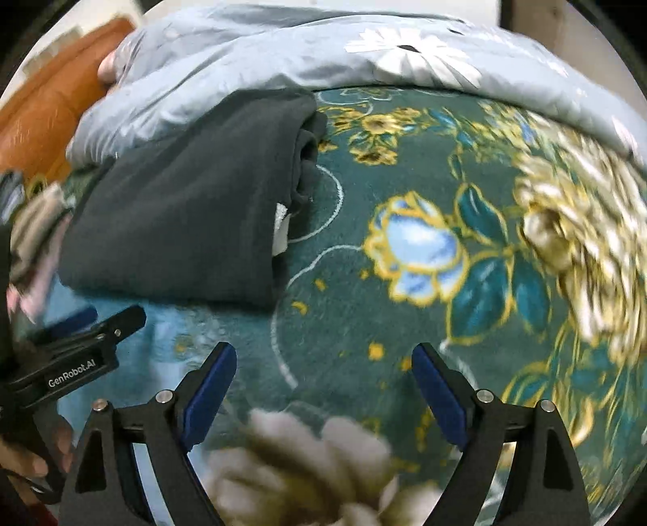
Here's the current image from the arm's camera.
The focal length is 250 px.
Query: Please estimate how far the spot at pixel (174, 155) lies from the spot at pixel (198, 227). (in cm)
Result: 11.0 cm
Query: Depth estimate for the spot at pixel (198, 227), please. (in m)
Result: 0.151 m
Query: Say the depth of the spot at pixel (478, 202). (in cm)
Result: 15.6 cm
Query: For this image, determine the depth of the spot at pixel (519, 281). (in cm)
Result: 12.2 cm
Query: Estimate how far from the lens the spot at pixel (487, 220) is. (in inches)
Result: 5.8 in
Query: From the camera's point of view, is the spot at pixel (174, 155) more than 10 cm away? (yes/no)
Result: yes
